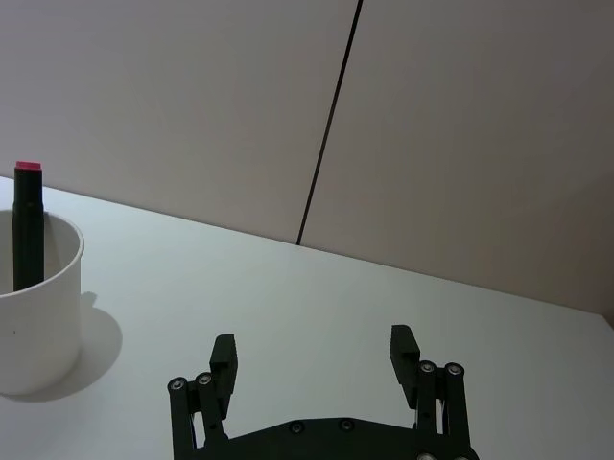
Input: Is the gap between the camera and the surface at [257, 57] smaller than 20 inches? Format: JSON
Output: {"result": true}
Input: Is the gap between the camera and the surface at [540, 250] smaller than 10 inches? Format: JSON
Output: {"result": false}
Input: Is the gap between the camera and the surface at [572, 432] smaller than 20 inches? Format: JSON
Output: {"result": true}
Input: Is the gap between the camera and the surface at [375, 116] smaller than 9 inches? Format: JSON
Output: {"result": false}
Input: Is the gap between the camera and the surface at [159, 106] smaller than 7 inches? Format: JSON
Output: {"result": false}
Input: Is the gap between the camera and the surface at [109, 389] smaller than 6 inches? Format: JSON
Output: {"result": false}
